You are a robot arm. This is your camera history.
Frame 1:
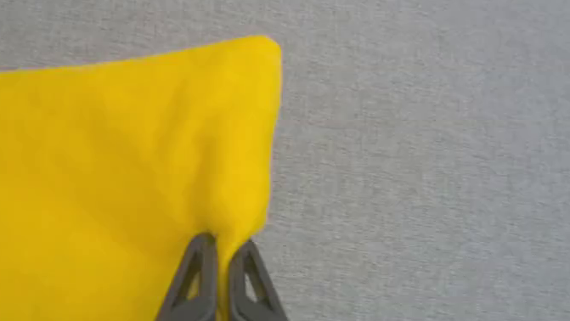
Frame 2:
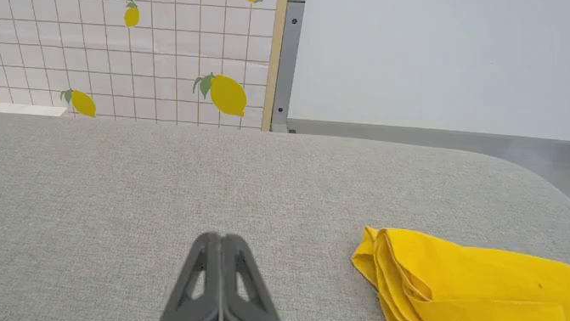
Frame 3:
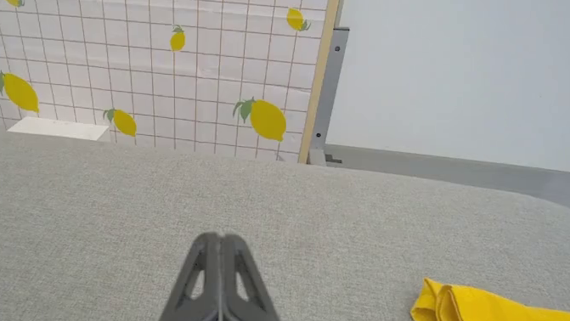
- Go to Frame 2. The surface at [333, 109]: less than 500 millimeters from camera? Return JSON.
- {"answer": false}
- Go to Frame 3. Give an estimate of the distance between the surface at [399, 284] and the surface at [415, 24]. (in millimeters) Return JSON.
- {"answer_mm": 839}
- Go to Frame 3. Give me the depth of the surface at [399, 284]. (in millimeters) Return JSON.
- {"answer_mm": 314}
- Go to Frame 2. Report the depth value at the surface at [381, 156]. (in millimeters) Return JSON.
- {"answer_mm": 457}
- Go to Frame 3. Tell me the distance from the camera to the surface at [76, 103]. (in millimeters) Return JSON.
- {"answer_mm": 939}
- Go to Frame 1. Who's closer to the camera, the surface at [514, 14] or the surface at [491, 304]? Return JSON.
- {"answer": "surface at [491, 304]"}
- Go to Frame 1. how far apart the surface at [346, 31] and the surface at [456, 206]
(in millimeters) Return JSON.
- {"answer_mm": 110}
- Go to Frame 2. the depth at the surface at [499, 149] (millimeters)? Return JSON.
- {"answer_mm": 1258}
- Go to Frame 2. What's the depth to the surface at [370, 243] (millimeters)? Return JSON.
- {"answer_mm": 296}
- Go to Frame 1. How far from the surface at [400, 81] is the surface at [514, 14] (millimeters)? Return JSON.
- {"answer_mm": 116}
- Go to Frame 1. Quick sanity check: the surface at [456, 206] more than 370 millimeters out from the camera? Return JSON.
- {"answer": false}
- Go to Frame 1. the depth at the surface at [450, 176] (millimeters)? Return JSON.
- {"answer_mm": 234}
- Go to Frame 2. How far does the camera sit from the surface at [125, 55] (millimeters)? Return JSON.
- {"answer_mm": 880}
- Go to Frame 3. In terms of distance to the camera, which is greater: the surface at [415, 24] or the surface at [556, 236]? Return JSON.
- {"answer": "surface at [415, 24]"}
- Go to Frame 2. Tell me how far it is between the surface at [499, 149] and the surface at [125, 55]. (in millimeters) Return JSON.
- {"answer_mm": 1004}
